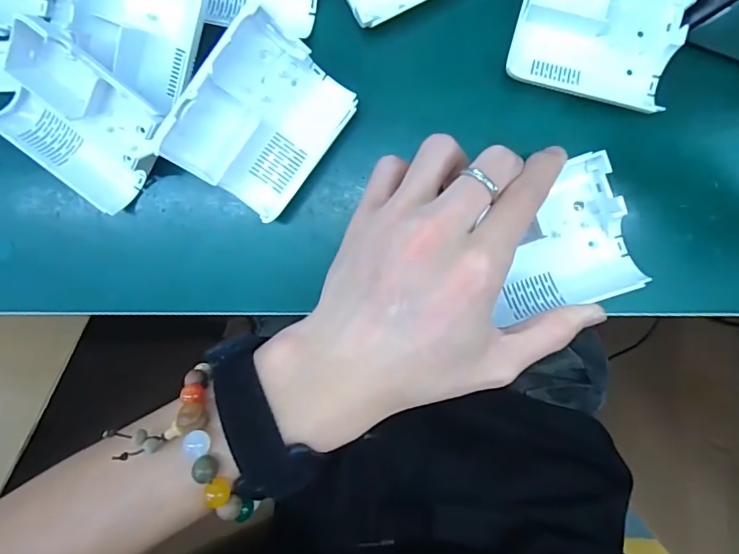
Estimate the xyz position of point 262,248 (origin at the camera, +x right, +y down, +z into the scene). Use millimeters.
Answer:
(-59, -17, 253)

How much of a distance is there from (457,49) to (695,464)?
732 mm

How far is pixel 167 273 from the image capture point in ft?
0.837

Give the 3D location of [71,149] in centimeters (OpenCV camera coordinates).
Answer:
(-16.5, -7.2, 24.7)

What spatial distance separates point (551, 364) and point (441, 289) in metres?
0.252

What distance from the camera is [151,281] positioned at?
257 mm

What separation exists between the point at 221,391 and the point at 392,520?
0.198m

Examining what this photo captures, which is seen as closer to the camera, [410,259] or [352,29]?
[410,259]

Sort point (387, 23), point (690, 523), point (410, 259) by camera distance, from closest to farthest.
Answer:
1. point (410, 259)
2. point (387, 23)
3. point (690, 523)

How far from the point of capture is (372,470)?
0.357 metres

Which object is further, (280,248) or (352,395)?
(280,248)

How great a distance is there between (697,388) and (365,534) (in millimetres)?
548

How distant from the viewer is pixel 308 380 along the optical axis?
0.198 m

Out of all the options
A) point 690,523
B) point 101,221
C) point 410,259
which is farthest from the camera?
point 690,523

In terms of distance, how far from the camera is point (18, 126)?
23.7 cm

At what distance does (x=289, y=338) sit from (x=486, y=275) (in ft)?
0.300

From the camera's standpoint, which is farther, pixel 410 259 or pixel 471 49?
pixel 471 49

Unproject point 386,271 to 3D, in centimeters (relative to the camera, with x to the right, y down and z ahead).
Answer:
(0.7, -0.3, 19.2)

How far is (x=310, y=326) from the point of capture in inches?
8.27

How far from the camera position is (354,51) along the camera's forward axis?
23.4 centimetres

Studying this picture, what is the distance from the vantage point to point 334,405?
193 mm

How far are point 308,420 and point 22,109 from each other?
0.224 m

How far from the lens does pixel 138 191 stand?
254 mm
